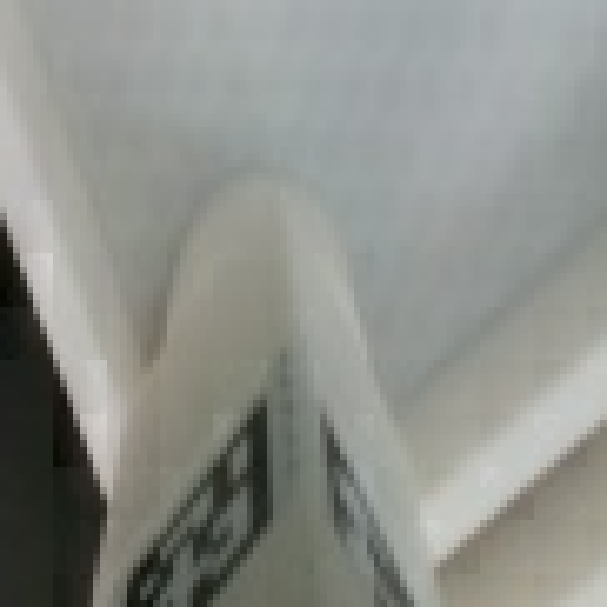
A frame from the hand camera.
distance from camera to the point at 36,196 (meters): 0.16
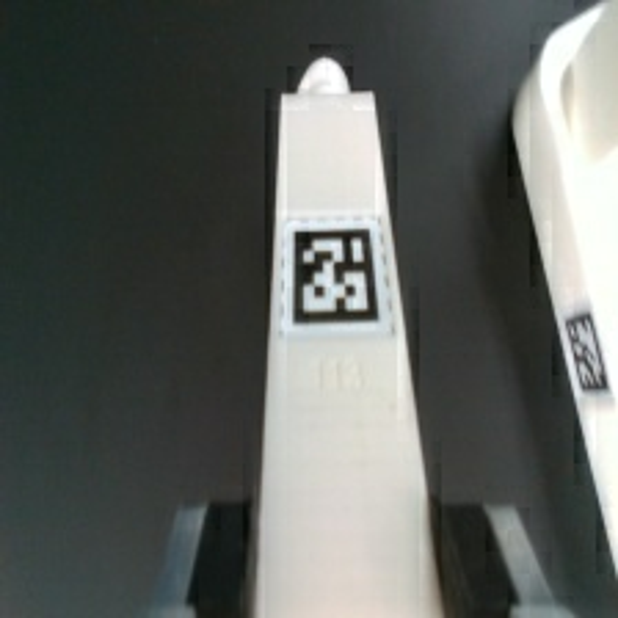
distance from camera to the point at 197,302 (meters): 0.21
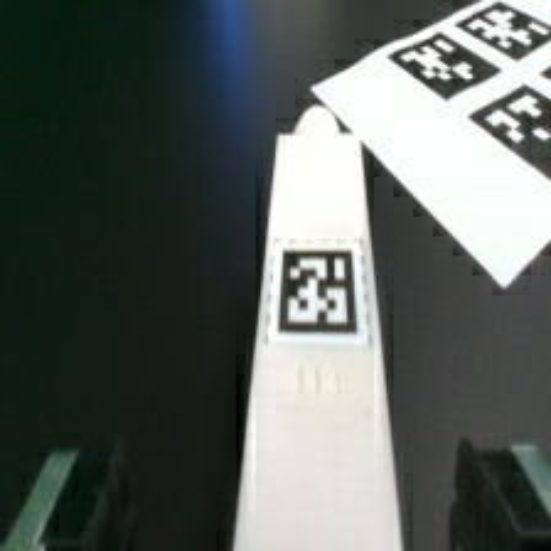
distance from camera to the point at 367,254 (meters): 0.11
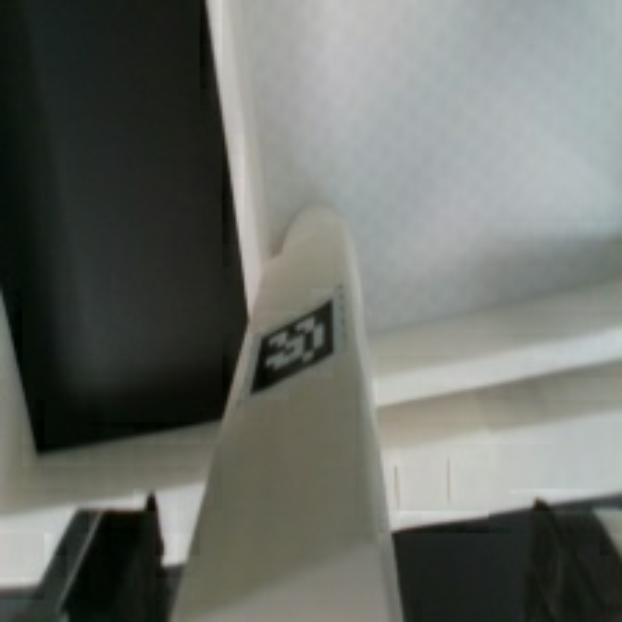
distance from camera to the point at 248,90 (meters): 0.17
